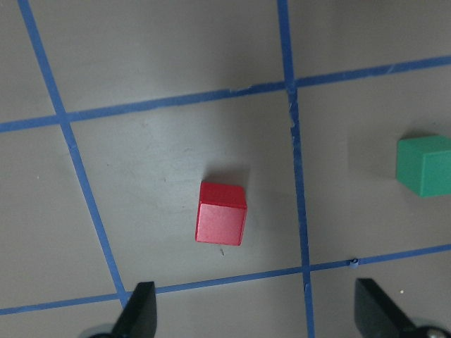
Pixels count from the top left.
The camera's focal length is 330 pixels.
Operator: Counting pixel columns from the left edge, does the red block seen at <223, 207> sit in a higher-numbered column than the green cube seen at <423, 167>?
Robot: no
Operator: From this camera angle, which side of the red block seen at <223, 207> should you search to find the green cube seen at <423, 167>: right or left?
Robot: right
